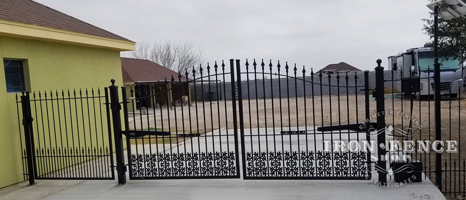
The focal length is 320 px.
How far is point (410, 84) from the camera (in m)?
4.531
